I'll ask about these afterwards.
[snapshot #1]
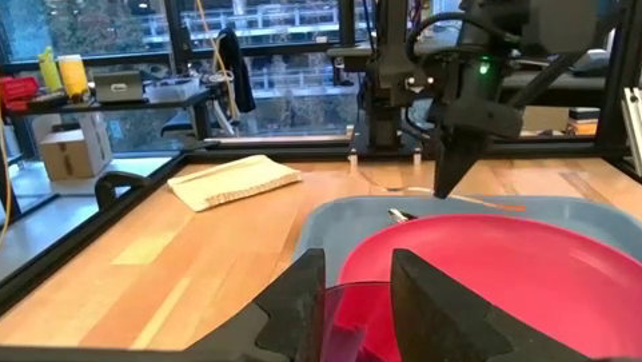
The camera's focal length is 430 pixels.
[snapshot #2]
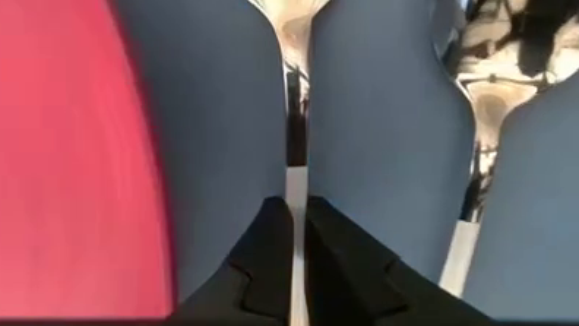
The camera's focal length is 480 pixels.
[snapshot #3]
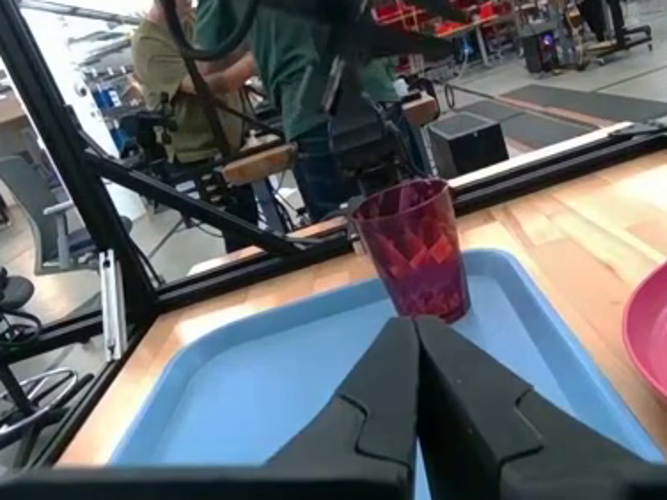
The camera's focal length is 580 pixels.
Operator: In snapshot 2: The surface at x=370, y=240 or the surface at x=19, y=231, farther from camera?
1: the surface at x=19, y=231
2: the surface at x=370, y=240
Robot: 1
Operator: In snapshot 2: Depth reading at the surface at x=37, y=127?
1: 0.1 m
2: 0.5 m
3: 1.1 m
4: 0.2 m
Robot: 1
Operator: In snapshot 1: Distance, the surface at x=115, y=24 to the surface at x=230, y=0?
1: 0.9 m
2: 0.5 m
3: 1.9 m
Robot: 1
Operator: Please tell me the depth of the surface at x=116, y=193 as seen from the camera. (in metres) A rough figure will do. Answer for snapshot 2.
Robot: 0.1 m
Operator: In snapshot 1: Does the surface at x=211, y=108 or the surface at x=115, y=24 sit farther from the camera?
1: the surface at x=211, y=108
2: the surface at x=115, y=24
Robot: 2
